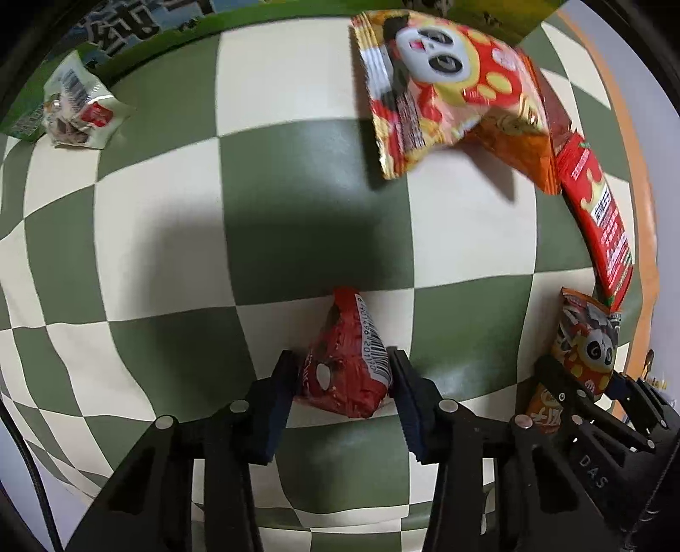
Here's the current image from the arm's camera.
- Looking at this photo, what's the depth of the red-and-yellow panda packet at column 446, row 94?
- 5.5 centimetres
- Roughly how far is the small red packet at column 347, row 365 from pixel column 430, row 185 in the actual scene?
- 7.2 centimetres
- How far back from the lens is pixel column 403, row 463?
- 13.0 centimetres
- what depth is pixel column 226, row 395 at
- 11.0 centimetres
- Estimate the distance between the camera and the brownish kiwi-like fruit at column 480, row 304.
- not in the image
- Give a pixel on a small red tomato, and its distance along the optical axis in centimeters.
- not in this picture
